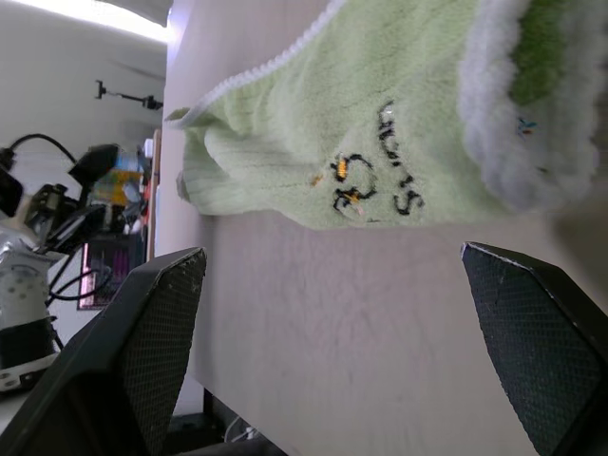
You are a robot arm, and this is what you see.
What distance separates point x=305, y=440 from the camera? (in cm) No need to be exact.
22

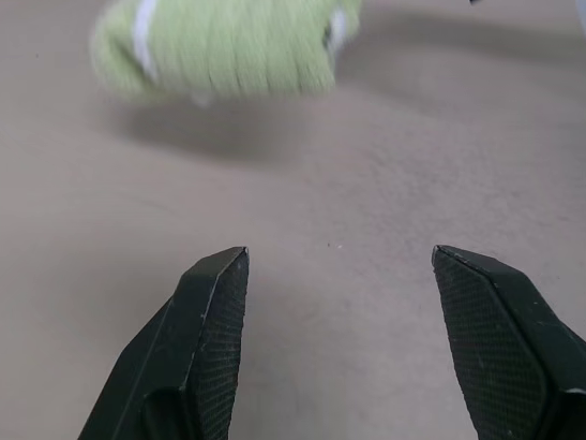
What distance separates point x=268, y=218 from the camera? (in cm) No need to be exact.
23

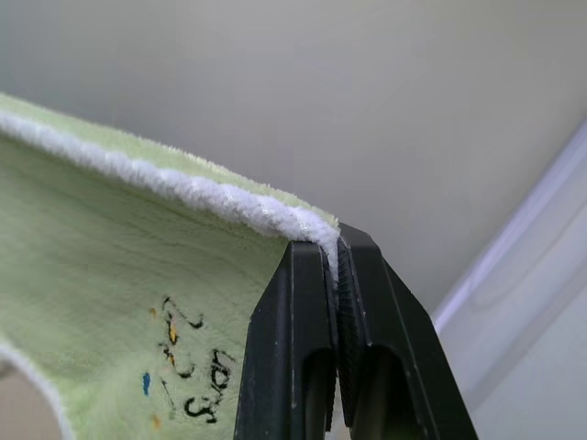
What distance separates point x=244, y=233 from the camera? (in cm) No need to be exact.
10

